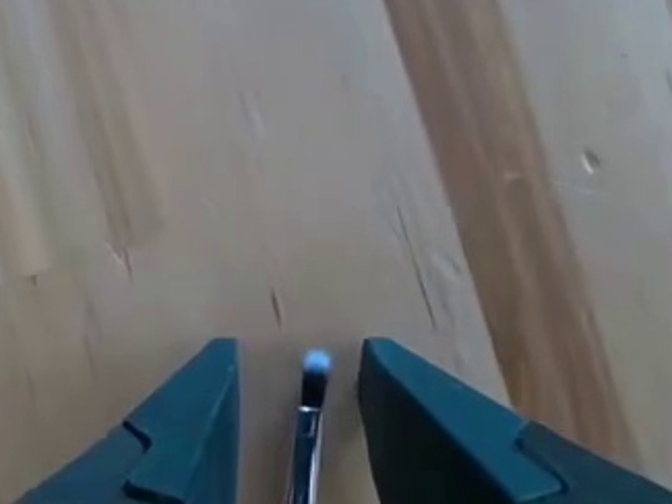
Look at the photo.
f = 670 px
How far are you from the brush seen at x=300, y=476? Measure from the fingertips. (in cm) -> I'd put it at 1.8 cm.
